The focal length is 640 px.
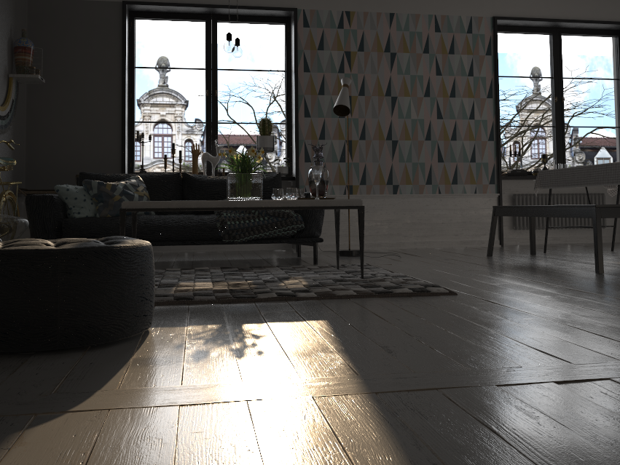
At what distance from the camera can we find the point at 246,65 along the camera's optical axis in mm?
37314

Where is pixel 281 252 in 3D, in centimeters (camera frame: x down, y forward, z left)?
(21, 669, 29)

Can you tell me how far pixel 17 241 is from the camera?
7.82ft

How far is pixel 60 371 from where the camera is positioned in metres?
1.87

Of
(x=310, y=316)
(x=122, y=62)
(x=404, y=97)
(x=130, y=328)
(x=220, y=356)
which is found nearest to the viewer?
(x=220, y=356)

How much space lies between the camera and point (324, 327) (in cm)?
250

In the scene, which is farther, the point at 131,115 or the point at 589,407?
the point at 131,115

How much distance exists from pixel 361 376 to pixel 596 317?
4.44ft

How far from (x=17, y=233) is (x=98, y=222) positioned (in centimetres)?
89

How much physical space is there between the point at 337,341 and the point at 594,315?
46.6 inches

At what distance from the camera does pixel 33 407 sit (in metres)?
1.53

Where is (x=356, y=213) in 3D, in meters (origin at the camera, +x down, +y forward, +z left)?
(-0.21, 6.99, -0.50)

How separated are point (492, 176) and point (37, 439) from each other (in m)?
6.55

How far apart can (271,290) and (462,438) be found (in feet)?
7.15

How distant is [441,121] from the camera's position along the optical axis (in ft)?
23.4

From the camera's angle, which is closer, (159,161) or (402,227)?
(402,227)

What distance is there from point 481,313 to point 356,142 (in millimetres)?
4399

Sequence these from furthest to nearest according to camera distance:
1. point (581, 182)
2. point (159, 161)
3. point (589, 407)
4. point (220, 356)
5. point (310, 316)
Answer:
1. point (159, 161)
2. point (581, 182)
3. point (310, 316)
4. point (220, 356)
5. point (589, 407)

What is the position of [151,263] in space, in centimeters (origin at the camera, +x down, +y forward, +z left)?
(11, 241, 59)

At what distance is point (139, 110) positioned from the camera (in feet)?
119

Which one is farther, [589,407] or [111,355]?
[111,355]

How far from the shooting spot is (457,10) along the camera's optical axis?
23.4ft

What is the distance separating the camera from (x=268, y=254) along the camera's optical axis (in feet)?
21.2
